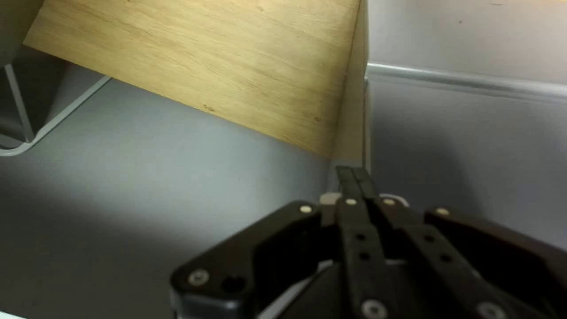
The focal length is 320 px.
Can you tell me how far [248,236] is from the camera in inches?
4.06

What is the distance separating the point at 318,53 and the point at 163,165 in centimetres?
63.2

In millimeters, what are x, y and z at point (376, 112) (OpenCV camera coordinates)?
(71, -37, 254)

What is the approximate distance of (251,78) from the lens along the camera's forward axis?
26.79 inches

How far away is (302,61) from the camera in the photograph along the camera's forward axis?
635 millimetres

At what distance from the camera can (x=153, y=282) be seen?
0.803 m

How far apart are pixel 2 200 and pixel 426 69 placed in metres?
1.043

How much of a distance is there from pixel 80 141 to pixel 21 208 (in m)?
0.244

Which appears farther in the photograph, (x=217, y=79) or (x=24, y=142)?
(x=24, y=142)

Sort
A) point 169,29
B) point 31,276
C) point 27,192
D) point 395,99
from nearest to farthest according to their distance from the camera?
point 395,99
point 169,29
point 31,276
point 27,192

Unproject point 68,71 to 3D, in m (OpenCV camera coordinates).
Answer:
(-0.767, -0.317, 1.153)

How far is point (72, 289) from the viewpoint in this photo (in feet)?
2.462

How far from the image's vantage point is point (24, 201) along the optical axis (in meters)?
0.854

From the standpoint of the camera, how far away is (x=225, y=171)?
3.444 feet

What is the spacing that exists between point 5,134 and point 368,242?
1.213m

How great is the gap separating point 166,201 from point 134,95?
449 millimetres

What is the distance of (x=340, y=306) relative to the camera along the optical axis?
0.078 meters

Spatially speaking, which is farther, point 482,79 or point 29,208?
point 29,208

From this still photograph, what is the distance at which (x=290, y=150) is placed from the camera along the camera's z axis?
1.138m

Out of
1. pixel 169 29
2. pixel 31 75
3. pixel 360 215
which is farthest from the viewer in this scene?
pixel 31 75

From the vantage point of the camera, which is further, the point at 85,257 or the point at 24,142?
the point at 24,142

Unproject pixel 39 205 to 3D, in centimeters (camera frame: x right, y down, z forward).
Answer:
(-64.6, 11.8, 85.5)

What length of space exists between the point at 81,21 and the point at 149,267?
0.582 metres
